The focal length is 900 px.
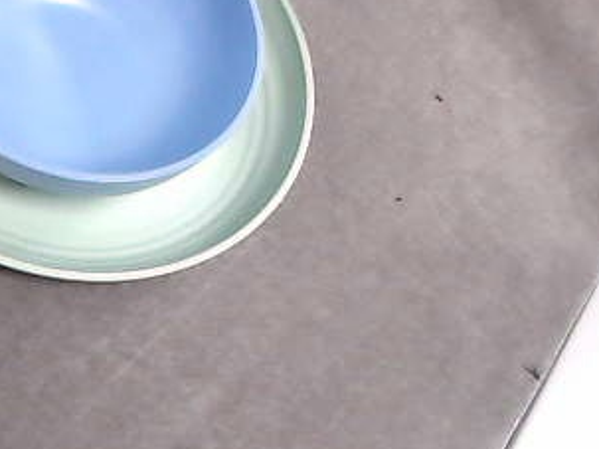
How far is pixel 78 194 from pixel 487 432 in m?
0.205

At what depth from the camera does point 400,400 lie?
0.386m

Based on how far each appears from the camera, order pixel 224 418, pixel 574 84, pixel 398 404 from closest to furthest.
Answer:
pixel 224 418
pixel 398 404
pixel 574 84

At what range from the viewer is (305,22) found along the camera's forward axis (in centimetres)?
48.9

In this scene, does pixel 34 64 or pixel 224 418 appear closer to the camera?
pixel 224 418

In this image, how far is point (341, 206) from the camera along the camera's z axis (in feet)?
1.416

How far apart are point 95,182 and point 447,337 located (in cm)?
17.8

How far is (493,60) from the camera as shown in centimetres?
53.8

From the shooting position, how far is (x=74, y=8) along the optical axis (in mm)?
415

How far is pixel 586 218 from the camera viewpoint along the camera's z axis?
1.636ft

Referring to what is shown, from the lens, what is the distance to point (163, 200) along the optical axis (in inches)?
15.28

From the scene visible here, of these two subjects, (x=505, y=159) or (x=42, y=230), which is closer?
(x=42, y=230)

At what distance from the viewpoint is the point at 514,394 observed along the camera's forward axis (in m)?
0.414

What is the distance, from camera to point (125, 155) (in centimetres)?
38.4

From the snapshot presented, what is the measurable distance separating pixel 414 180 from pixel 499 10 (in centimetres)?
16.3

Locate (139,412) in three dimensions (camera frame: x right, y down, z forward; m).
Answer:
(-0.061, 0.071, 0.335)

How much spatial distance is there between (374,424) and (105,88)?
0.188 m

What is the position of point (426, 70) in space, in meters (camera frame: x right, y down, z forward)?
(0.070, -0.085, 0.508)

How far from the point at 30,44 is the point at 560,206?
11.22 inches

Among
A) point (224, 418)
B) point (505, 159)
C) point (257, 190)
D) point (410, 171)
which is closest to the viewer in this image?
point (224, 418)

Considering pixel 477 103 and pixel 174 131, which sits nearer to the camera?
pixel 174 131

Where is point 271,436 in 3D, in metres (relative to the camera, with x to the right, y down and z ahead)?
(-0.011, 0.085, 0.352)

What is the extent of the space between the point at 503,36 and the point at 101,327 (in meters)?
0.324
